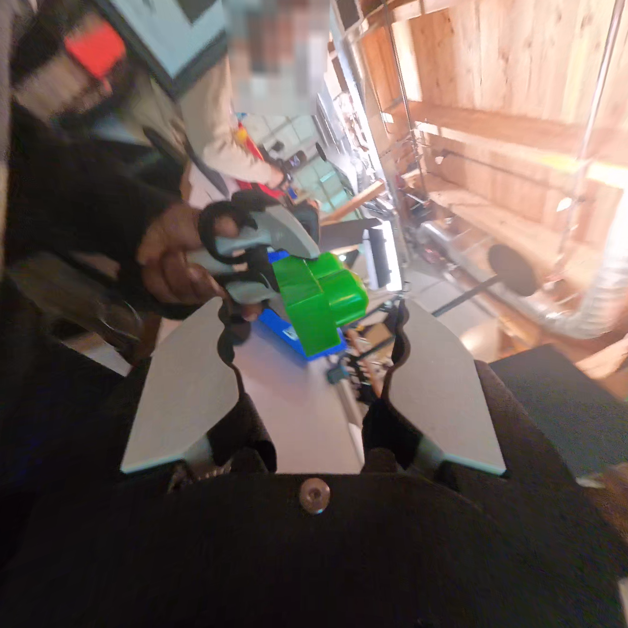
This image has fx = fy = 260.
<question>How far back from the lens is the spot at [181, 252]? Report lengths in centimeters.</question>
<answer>Close to 20 centimeters.</answer>
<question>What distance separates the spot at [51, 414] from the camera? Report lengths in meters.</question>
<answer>Close to 0.20 meters.</answer>
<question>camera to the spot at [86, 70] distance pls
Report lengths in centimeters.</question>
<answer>217 centimeters.</answer>
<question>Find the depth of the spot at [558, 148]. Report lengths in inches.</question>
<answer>The camera is 93 inches from the spot at [558, 148].</answer>
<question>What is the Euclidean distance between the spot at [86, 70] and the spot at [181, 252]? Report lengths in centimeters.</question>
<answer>Close to 329 centimeters.</answer>
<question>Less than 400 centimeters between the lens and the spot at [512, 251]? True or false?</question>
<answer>True.</answer>
